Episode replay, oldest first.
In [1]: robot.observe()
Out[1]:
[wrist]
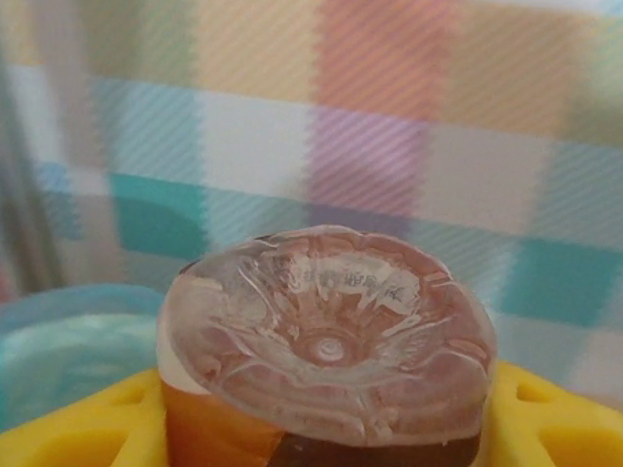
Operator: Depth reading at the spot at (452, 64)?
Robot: 0.356 metres
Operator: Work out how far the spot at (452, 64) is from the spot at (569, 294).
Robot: 0.230 metres
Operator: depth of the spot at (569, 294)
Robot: 0.457 metres
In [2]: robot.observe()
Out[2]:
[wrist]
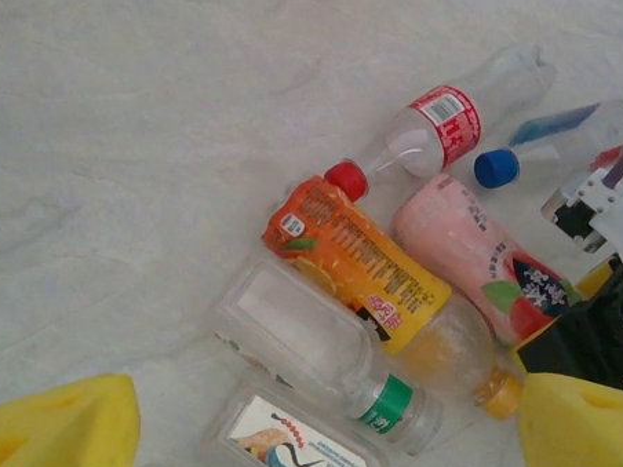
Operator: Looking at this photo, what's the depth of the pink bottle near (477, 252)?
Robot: 0.367 metres
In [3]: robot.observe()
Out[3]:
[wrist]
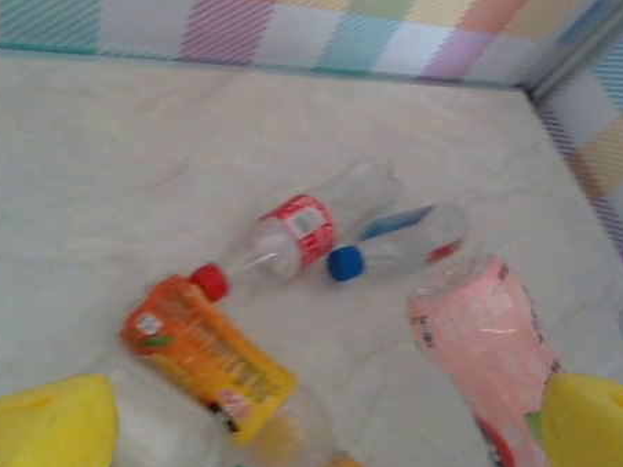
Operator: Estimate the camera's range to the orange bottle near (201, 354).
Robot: 0.379 metres
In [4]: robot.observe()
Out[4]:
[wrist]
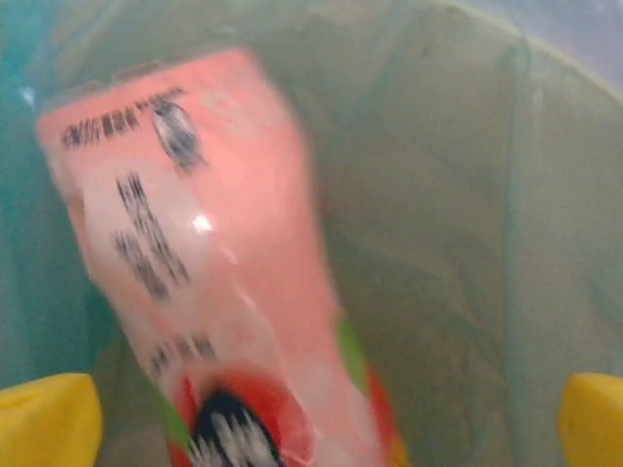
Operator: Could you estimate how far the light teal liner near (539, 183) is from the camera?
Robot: 0.178 metres
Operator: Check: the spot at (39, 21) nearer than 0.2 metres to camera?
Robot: Yes
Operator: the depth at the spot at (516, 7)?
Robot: 0.157 metres
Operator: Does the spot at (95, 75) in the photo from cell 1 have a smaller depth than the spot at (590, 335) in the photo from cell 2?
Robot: No
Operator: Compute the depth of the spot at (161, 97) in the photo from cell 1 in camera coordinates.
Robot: 0.413 metres
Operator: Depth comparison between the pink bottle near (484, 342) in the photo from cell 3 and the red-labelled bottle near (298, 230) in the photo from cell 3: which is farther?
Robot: The red-labelled bottle
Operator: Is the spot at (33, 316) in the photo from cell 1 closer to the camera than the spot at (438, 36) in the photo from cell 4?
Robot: No
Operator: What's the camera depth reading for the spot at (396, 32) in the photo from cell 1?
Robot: 0.350 metres
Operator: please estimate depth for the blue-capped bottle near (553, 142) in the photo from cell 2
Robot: 0.446 metres
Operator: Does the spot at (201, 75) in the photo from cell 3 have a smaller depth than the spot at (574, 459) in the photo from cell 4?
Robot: No
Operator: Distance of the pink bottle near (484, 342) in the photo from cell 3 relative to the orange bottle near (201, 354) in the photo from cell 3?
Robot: 0.192 metres
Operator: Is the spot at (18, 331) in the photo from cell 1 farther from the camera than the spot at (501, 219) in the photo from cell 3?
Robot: No
